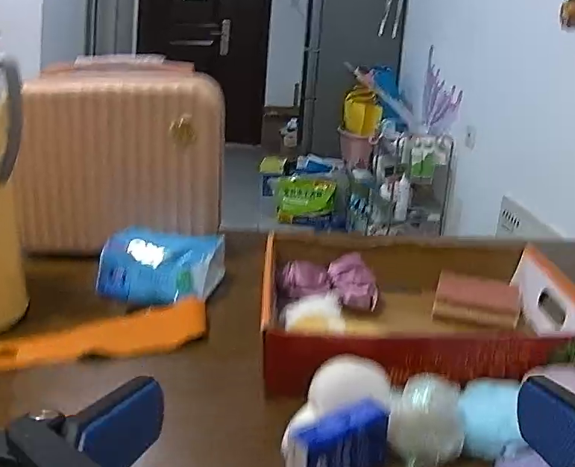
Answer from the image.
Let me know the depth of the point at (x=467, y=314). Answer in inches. 23.4 inches.
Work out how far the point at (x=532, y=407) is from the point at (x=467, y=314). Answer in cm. 49.9 centimetres.
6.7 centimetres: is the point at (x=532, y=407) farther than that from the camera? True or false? True.
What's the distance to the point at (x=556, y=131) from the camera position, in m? 1.451 metres.
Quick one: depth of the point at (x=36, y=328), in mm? 553 millimetres.
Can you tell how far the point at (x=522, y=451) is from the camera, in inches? 14.9 inches.
